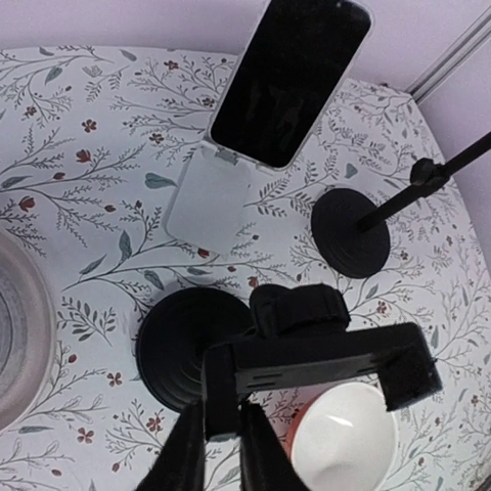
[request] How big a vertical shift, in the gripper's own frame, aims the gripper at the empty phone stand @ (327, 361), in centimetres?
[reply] 1.8 cm up
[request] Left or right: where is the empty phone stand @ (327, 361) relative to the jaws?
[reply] right
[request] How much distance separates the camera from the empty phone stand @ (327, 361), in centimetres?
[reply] ~9.0 cm
